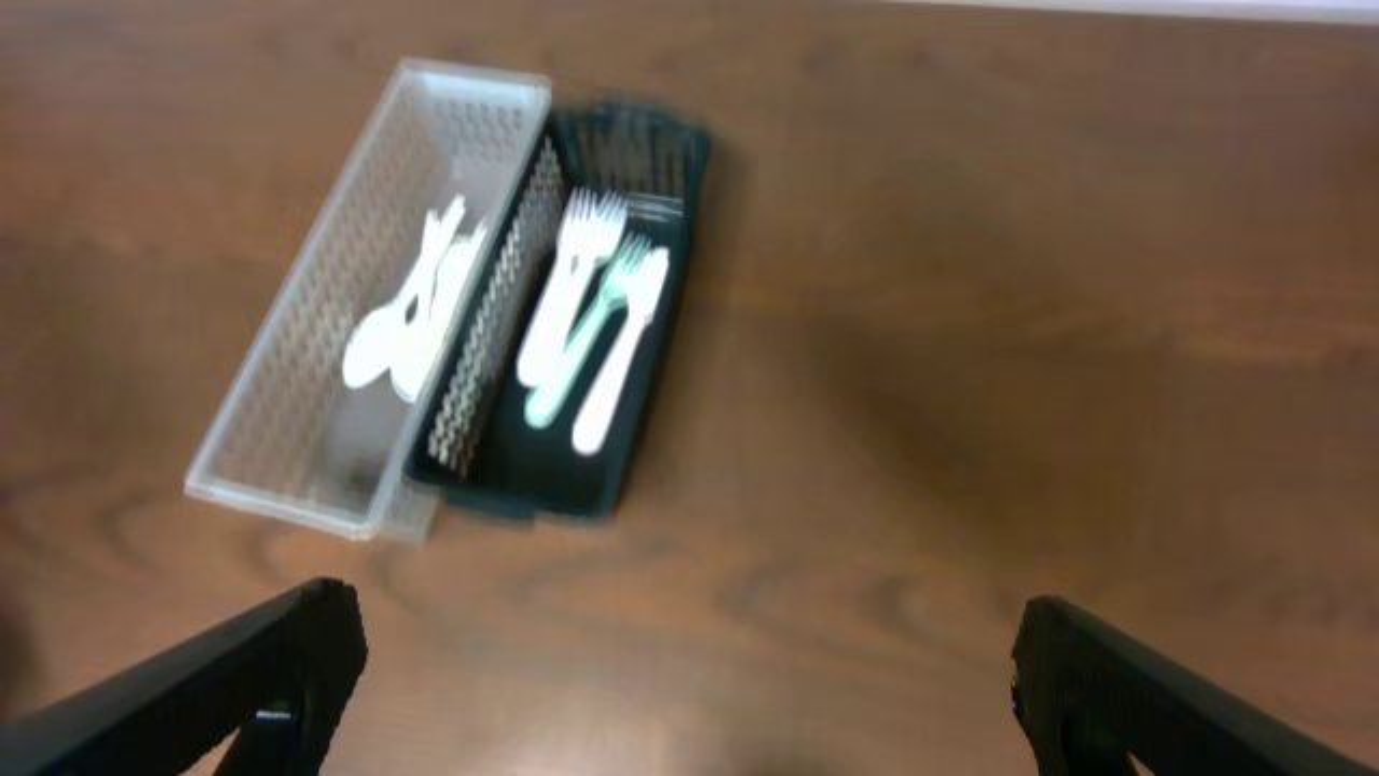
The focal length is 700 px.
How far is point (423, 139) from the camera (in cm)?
56.0
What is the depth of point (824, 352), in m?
0.511
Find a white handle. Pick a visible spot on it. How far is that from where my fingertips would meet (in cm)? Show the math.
Where the fingertips would meet: pixel (681, 641), depth: about 9.5 cm
White handle: pixel (600, 402), depth: about 49.6 cm
Forward = object depth - fingertip depth = 49.6 - 9.5 = 40.1 cm
Right of the fingertips: about -5.9 cm
Down from the fingertips: about -2.3 cm
Distance = sqrt(forward^2 + right^2 + down^2) = sqrt(40.1^2 + (-5.9)^2 + (-2.3)^2) = 40.6 cm
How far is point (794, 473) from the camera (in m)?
0.478
